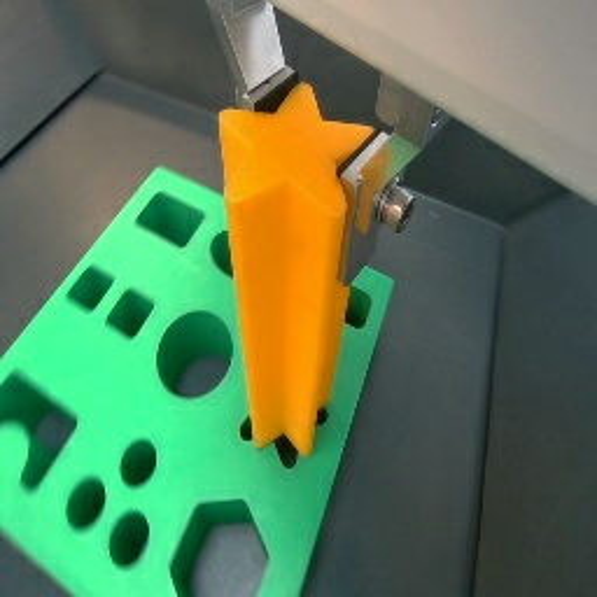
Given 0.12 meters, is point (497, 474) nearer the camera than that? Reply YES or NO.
NO.

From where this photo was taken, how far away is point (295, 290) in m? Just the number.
0.136

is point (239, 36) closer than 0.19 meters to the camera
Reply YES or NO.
YES.

